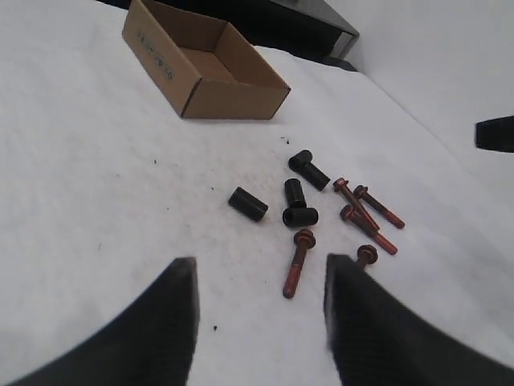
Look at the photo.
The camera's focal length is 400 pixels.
Question: Where in the image can you see a bolt?
Answer: x=297, y=260

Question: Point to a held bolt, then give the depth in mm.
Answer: I can't spot any held bolt.

Question: Along whichever side is longest, how long is the sleeves at x=247, y=203?
Answer: 33mm

